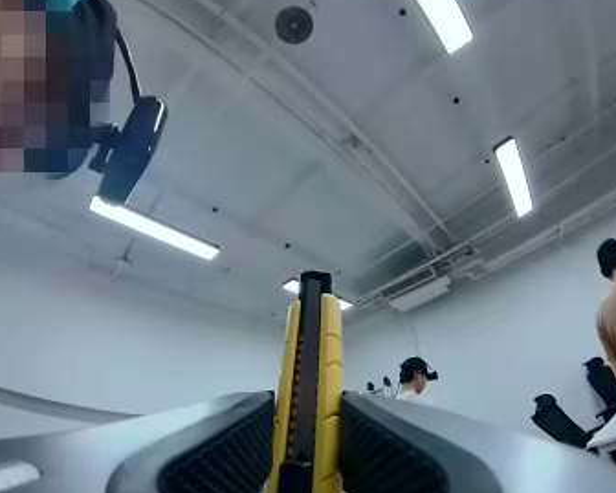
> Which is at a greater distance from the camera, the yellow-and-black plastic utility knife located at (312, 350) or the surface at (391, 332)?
Looks like the surface at (391, 332).
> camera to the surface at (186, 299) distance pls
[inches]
I'd say 132.9 inches.
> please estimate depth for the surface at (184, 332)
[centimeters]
It's 314.2 centimeters away.
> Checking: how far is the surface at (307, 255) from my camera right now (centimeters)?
It's about 353.2 centimeters away.
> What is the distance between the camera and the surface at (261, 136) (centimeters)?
Estimated at 228.4 centimeters.
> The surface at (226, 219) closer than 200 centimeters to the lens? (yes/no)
No
